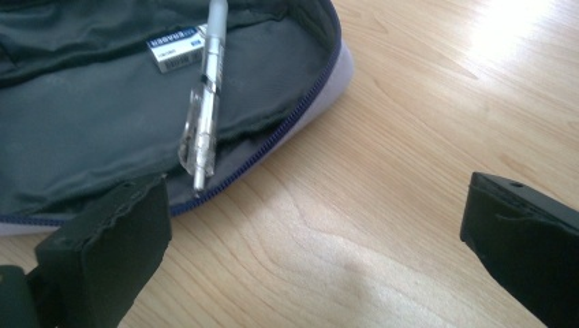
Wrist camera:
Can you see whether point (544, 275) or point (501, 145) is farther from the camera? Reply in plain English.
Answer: Depth comparison of point (544, 275) and point (501, 145): the farther is point (501, 145).
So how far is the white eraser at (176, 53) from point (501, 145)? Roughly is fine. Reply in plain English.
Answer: The white eraser at (176, 53) and point (501, 145) are 8 inches apart.
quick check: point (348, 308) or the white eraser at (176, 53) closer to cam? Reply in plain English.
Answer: Of the two, point (348, 308) and the white eraser at (176, 53), the one nearest the camera is point (348, 308).
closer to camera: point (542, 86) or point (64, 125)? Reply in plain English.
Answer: In the depth comparison of point (542, 86) and point (64, 125), the closer one is point (64, 125).
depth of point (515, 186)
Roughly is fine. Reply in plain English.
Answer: The depth of point (515, 186) is 3 inches.
